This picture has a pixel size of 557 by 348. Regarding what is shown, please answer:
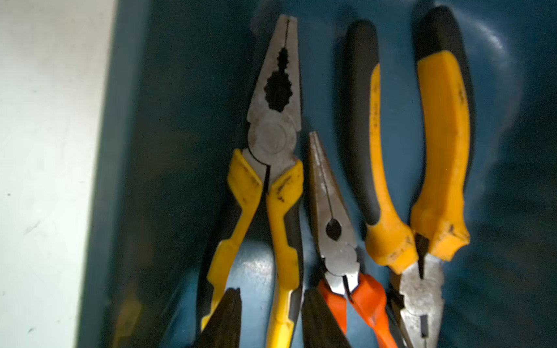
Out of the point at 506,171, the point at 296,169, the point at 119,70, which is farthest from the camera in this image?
the point at 506,171

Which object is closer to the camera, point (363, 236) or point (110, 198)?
point (110, 198)

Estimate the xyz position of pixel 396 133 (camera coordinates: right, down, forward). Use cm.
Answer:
(6.0, -1.9, 11.3)

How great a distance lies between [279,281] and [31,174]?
0.124m

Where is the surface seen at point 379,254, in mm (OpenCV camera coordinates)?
(48, 36, 106)

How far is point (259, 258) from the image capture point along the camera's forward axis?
0.116 m

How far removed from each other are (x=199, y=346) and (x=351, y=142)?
88 mm

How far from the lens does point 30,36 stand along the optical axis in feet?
0.291

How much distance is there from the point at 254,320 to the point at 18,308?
0.121 m

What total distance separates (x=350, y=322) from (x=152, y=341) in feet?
0.350

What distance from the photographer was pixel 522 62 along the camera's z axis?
105 millimetres

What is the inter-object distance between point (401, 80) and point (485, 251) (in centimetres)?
9.1

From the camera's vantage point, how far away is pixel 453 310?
0.385 feet

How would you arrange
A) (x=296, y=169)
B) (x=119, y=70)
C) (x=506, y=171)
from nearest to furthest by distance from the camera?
(x=119, y=70)
(x=296, y=169)
(x=506, y=171)

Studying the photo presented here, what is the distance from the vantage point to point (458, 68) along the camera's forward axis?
0.094 metres

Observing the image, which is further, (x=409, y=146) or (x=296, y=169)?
(x=409, y=146)

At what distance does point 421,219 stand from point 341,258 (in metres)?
0.046

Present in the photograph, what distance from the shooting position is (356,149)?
0.318 ft

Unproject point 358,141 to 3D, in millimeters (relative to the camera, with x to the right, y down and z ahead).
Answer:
(35, -13, 96)

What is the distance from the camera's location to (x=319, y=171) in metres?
0.100

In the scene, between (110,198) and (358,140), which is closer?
(110,198)

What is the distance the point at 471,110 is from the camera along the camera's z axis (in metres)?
0.098

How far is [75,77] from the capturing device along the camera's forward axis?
3.67 inches
